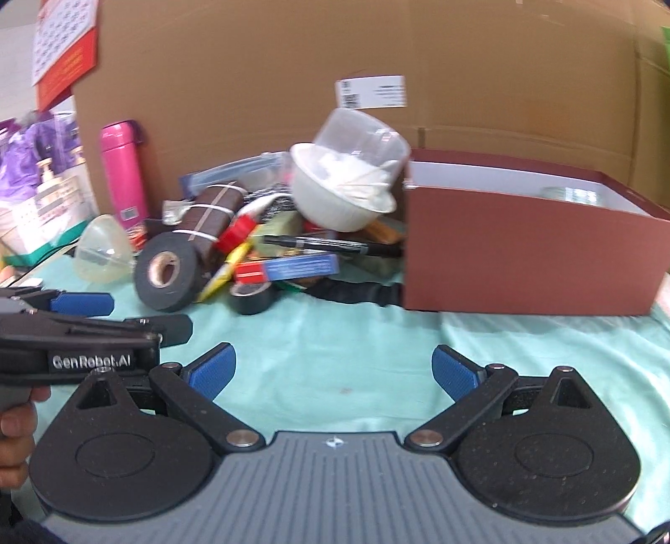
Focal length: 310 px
<question>Along the viewing direction, how far away is the open maroon box near x=523, y=252, in mm? Reply in plain English.</question>
<answer>Somewhere near 207mm.</answer>
<question>Who is nearer to the camera, pixel x=155, y=62 or pixel x=267, y=365? Reply in plain English.</question>
<answer>Pixel x=267, y=365 is in front.</answer>
<question>So how far away from us is pixel x=521, y=91 in this picture, in mm? Reply in plain English.</question>
<answer>I'd estimate 286mm.</answer>
<question>Guess how far pixel x=492, y=58 is from the lens. (Unit: mm) Reply in plain English.</question>
<answer>Estimated at 273mm.</answer>
<question>ok so pixel x=202, y=321 and pixel x=234, y=73, which one is further away from the camera in this shot
Reply in plain English.</question>
<answer>Pixel x=234, y=73, I'd say.</answer>
<question>Is pixel x=596, y=326 nearer than 100mm to the camera or not? Write 1 for yes and 0 for no.</question>
<answer>0</answer>
